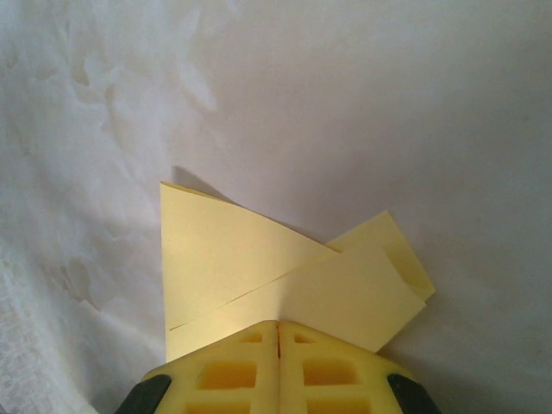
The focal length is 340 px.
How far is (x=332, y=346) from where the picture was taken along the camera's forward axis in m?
0.075

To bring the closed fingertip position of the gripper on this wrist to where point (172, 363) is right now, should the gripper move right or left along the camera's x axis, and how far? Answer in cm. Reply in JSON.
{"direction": "left", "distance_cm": 2.2}

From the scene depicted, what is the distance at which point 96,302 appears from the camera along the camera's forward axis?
17.3 centimetres

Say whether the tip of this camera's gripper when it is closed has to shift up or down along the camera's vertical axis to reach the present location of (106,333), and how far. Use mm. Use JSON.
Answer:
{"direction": "down", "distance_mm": 28}

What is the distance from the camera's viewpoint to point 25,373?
32.9 cm

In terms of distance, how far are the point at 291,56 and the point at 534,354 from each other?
71 mm

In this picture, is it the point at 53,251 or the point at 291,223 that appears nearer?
the point at 291,223

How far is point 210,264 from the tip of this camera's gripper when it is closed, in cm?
3.1

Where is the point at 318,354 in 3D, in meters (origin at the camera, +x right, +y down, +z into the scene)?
(0.009, 0.031, 0.072)

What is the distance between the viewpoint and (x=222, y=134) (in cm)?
9.0

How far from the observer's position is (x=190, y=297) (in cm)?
11.8

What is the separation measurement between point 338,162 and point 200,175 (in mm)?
45

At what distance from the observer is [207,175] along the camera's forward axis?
0.097 meters

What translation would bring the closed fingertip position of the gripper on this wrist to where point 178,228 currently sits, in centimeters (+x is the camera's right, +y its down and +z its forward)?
(-3.3, -3.0, 1.8)

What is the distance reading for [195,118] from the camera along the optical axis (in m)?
0.095

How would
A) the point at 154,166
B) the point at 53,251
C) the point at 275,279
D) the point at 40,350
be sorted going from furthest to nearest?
the point at 40,350 → the point at 53,251 → the point at 154,166 → the point at 275,279

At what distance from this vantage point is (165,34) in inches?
3.73

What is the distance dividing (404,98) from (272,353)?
5.7cm

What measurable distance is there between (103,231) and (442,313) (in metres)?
0.137

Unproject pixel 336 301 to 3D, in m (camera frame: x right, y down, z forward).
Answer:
(0.014, 0.021, 0.079)

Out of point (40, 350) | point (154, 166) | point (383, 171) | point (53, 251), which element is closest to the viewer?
point (383, 171)

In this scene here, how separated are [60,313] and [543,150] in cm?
25.4

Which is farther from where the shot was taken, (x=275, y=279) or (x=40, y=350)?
(x=40, y=350)

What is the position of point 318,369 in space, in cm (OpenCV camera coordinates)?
(0.9, 3.4, 7.2)

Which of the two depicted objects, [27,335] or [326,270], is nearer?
[326,270]

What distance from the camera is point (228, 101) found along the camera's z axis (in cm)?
8.6
